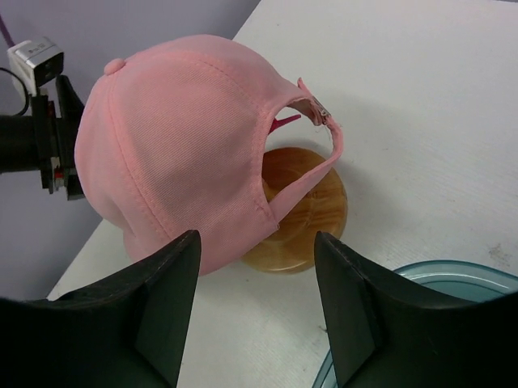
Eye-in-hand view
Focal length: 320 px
Can you tell me whether the translucent teal oval tray @ 466,280 is more than 30 cm from the gripper's fingertips in a straight line?
A. Yes B. No
B. No
which way does the translucent teal oval tray @ 466,280 move in the image to get to the pink hat @ 179,120, up or down?
A. down B. up
B. up
To avoid a collision with the pink hat @ 179,120, should the gripper sidestep left or right?
A. right B. left
A. right
With a forward move of 10 cm, do the fingertips end up beyond where they'd be level with the pink hat @ 179,120?
A. No B. Yes
B. Yes
